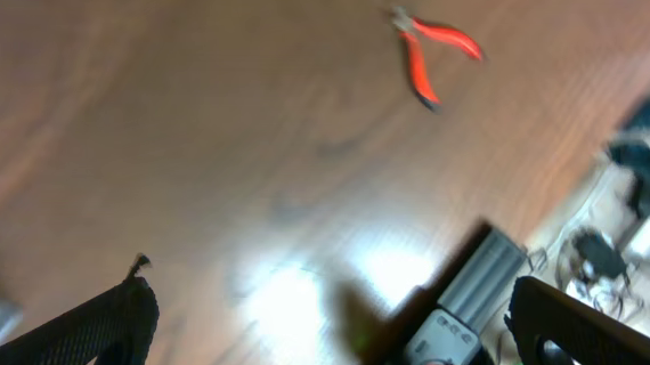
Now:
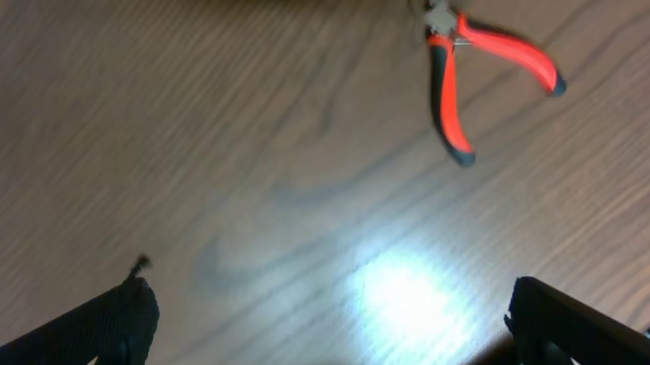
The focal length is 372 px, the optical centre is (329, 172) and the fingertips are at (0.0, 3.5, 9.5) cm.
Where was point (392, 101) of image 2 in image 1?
[381, 78]
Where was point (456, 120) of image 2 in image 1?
[426, 81]
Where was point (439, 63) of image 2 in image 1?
[407, 47]
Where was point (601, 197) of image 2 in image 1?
[517, 120]
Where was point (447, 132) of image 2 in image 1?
[420, 91]
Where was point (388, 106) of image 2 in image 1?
[379, 81]
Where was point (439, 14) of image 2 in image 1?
[401, 18]
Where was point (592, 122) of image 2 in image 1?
[504, 75]
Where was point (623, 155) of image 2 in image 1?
[524, 92]
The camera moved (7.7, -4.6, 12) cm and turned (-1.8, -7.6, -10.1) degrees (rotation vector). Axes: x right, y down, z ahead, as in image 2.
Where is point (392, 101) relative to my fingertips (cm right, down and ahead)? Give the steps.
Match in image 1: (381, 78)
Lens distortion: small
With the camera's turn undone = (381, 78) rotated by (1.8, 7.6, 10.1) degrees = (451, 78)
Parallax in x = 451 - 392 = 59 px
Pixels from centre = 451 - 329 = 122 px
Depth = (focal length × move right - pixels from centre × move ahead) / parallax = (372 × 7.7 - 122 × 12) / 59 = (2864.4 - 1464) / 59 = 1400.4 / 59 = 23.7 cm
Right of the camera = (x - centre x) × depth / focal length = (392 - 329) × 23.7 / 372 = 4.0 cm
Down from the camera = (y - centre y) × depth / focal length = (101 - 172) × 23.7 / 372 = -4.5 cm
From the fingertips = (right, down, depth) - fingertips = (4.0, -4.5, 23.7) - (0.0, 3.5, 9.5) = (4.0, -8.0, 14.2) cm
Between the fingers? no
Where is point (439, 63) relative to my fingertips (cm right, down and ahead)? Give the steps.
Match in image 1: (407, 47)
Lens distortion: small
With the camera's turn undone = (407, 47) rotated by (1.8, 7.6, 10.1) degrees = (485, 49)
Parallax in x = 485 - 439 = 46 px
Pixels from centre = 485 - 329 = 156 px
Depth = (focal length × move right - pixels from centre × move ahead) / parallax = (372 × 7.7 - 156 × 12) / 46 = (2864.4 - 1872) / 46 = 992.4 / 46 = 21.6 cm
Right of the camera = (x - centre x) × depth / focal length = (439 - 329) × 21.6 / 372 = 6.4 cm
Down from the camera = (y - centre y) × depth / focal length = (63 - 172) × 21.6 / 372 = -6.3 cm
From the fingertips = (right, down, depth) - fingertips = (6.4, -6.3, 21.6) - (0.0, 3.5, 9.5) = (6.4, -9.8, 12.1) cm
Between the fingers? no
